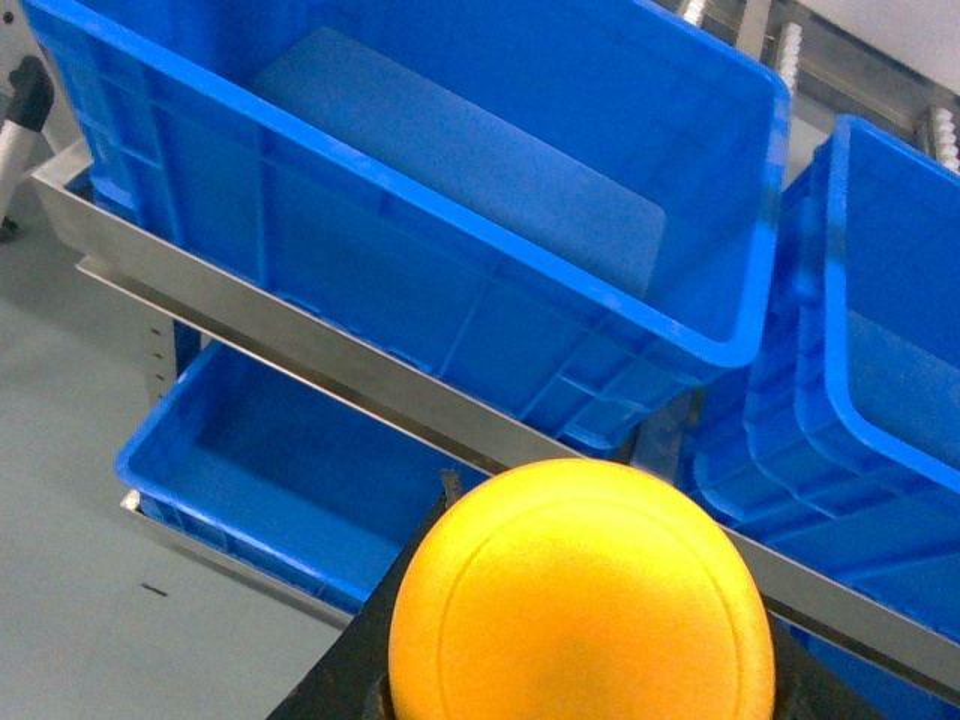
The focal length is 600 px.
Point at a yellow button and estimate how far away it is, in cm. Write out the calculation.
Location: (584, 593)
Opposite edges: (399, 589), (756, 589)
Size in the image = 756 - 399 = 357 px
Real size ~ 4.0 cm
Distance = focal length * real size / size in the image = 600 * 4.0 / 357 = 6.7 cm
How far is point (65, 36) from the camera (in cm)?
28.9
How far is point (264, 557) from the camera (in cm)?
69.8
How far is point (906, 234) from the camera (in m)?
0.528
